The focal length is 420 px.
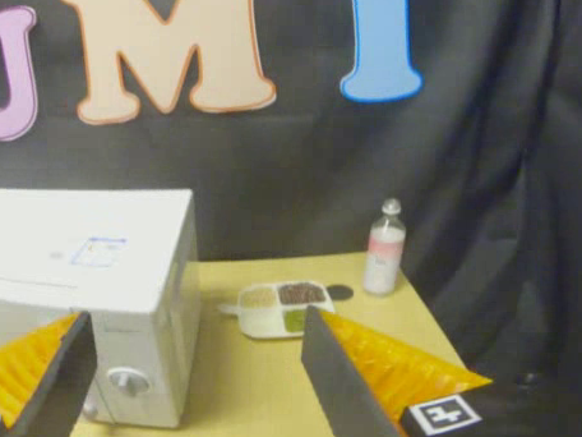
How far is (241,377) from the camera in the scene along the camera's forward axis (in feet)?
1.76

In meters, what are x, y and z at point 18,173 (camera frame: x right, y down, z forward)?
(-0.534, -0.085, 0.673)

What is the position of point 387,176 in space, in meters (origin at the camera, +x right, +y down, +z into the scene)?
(0.184, -0.082, 0.754)

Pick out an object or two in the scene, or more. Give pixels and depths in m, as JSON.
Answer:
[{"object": "microwave", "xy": [37, 279], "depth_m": 0.332}, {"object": "divided tray", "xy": [283, 311], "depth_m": 0.666}, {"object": "small bottle", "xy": [386, 247], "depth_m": 0.652}]

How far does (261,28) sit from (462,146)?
0.46 meters

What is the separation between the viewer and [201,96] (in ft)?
2.12

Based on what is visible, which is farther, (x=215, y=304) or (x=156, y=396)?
(x=215, y=304)

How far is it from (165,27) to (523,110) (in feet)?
2.37

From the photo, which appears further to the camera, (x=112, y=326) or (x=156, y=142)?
(x=156, y=142)

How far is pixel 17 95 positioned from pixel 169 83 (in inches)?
11.90

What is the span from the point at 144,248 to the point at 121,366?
0.14 meters

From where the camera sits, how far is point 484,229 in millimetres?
853

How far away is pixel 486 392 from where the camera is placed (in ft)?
0.29

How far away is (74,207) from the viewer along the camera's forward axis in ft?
1.59

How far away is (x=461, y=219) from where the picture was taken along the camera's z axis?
0.82 m

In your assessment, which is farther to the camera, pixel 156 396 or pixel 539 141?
pixel 539 141

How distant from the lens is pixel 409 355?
119 millimetres

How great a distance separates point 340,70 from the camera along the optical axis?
2.142 feet
